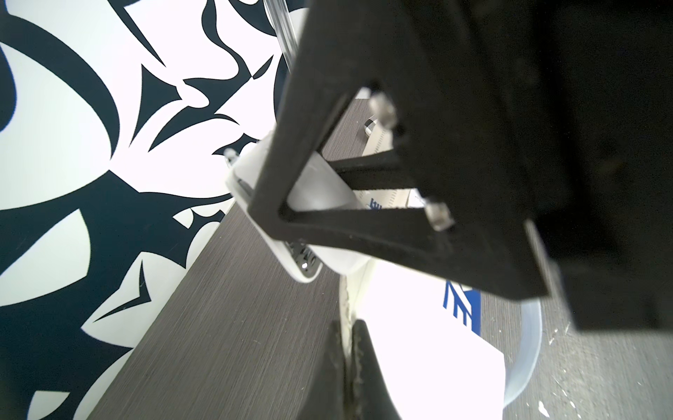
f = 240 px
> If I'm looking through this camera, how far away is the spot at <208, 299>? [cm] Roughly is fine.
About 37 cm.
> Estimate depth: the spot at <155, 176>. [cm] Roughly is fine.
Somewhere near 37 cm.
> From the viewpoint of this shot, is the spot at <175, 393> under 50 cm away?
Yes.
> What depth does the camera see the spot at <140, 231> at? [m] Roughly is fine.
0.36 m.
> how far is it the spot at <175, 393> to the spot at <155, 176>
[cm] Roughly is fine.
About 29 cm apart.
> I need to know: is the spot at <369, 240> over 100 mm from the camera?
No.
